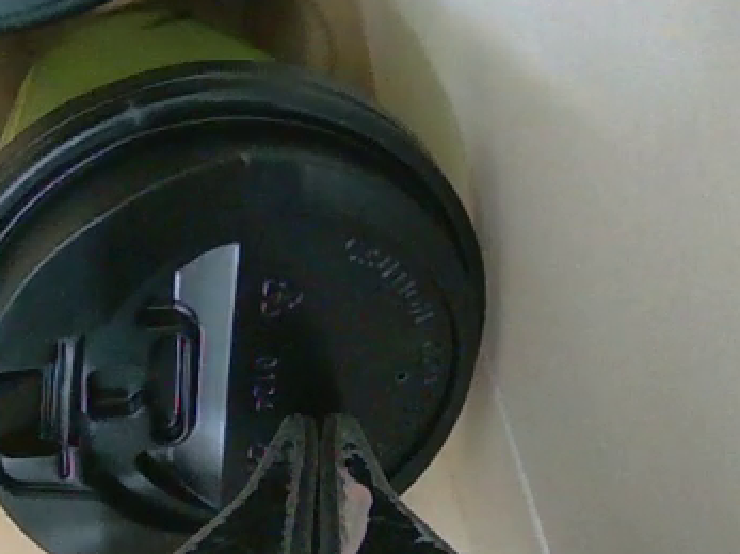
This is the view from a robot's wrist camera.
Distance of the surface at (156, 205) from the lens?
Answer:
13.4 centimetres
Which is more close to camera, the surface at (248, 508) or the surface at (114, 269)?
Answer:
The surface at (248, 508)
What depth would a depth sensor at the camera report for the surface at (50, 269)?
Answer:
13.3 centimetres
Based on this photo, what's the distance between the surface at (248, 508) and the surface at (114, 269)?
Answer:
5.3 centimetres
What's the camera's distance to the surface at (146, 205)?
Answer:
13.4 centimetres
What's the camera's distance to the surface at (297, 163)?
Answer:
13.9 centimetres
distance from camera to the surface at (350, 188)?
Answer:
14.3 centimetres
